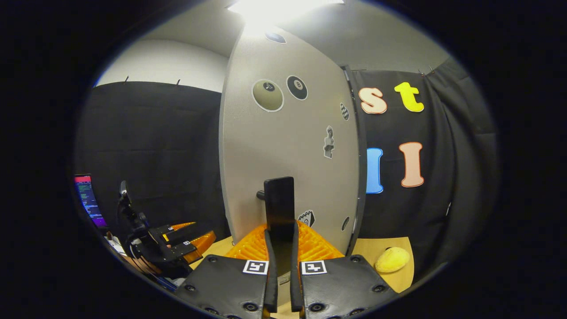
The surface at 325,233 vs the surface at 394,210, which is nearer the lens?
surface at 325,233
what depth is the surface at 184,102 at
Give it in cm. Number only.
67.8
Tell me the distance between the camera and the surface at 356,105. Give it in cm. Number only.
33.5
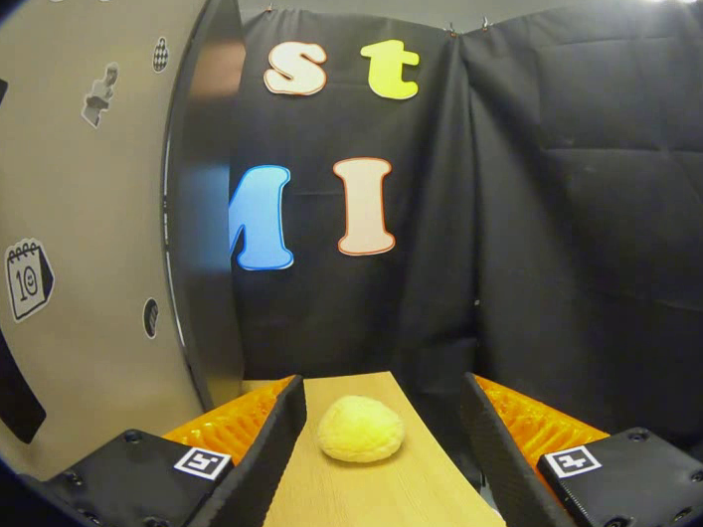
The surface at 439,24 vs the surface at 539,356, which is nearer the lens?
surface at 539,356
what depth is the surface at 322,236 at
Give it in cm. Number only.
81.4
Tell me the distance between the camera and the surface at 322,412. Give it in cm. Number only.
67.2
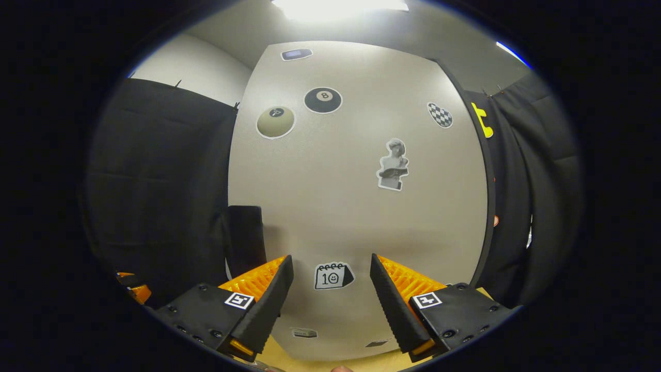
what depth is the surface at 351,137 at
Give it in cm. Number only.
16.9
Tell me the distance between the camera and the surface at 252,189. Give it in cm. Number only.
15.4
